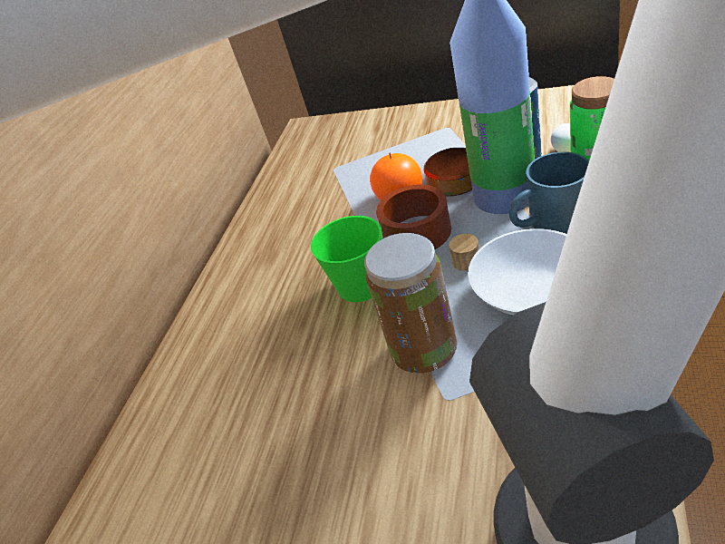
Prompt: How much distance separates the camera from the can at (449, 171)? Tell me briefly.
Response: Maybe 895 mm.

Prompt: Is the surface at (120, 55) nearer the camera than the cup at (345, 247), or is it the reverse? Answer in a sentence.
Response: The surface at (120, 55) is closest.

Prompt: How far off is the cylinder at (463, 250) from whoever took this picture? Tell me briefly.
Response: 767 mm.

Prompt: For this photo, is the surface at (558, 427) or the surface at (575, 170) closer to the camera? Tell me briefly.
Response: The surface at (558, 427), it seems.

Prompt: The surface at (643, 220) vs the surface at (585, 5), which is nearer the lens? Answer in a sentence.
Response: The surface at (643, 220) is the nearer one.

